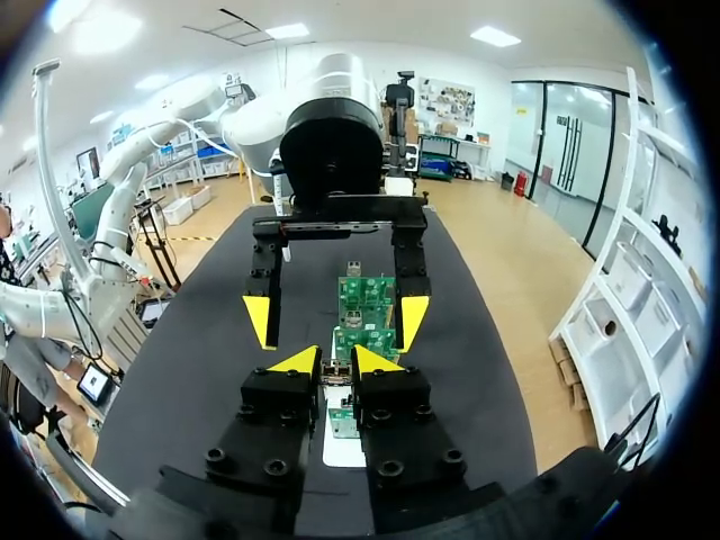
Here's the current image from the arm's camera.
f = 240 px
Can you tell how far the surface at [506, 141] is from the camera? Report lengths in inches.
~132.3 inches

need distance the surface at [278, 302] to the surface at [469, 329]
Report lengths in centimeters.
~35.0 centimeters

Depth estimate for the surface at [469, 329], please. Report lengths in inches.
~14.6 inches

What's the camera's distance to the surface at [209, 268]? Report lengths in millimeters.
~537 millimeters

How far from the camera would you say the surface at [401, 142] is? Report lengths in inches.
~86.6 inches

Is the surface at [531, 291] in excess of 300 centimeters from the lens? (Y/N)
N

